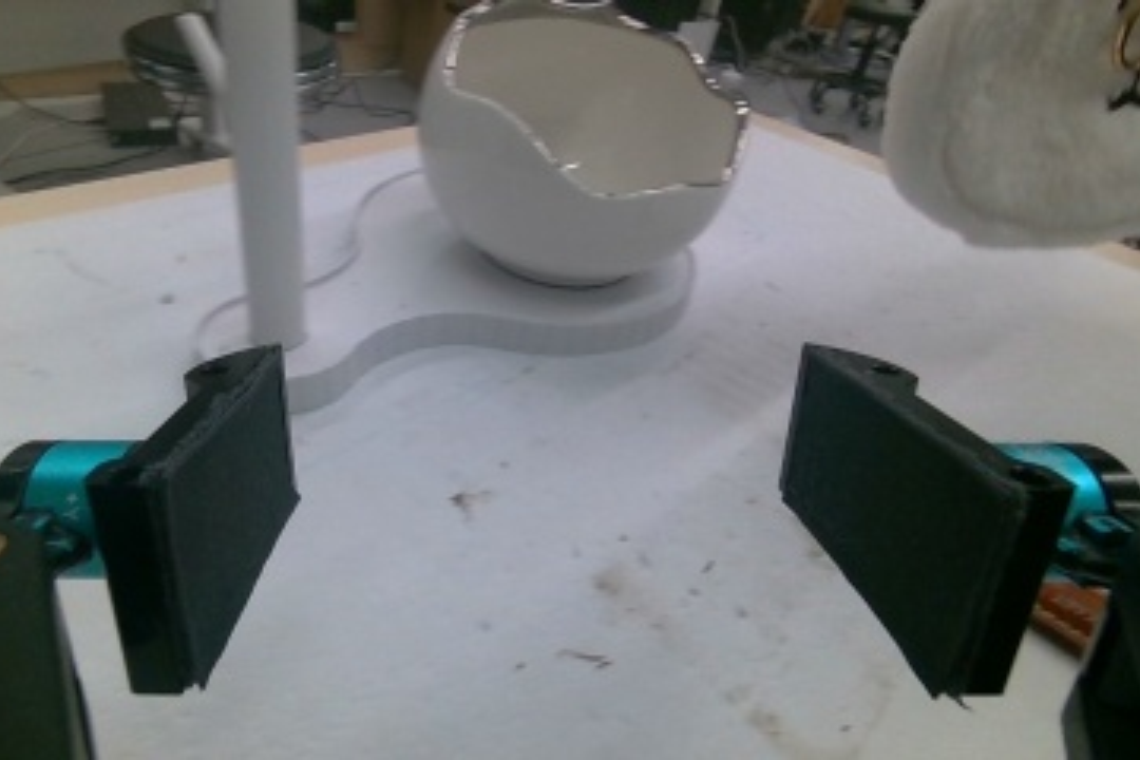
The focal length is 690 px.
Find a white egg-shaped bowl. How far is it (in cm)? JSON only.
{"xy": [584, 125], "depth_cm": 33.5}
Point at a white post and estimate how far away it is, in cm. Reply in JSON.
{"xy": [248, 49], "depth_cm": 18.7}
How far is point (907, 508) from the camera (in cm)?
8.0
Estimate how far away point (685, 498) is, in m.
0.230
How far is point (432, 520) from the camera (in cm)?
20.9
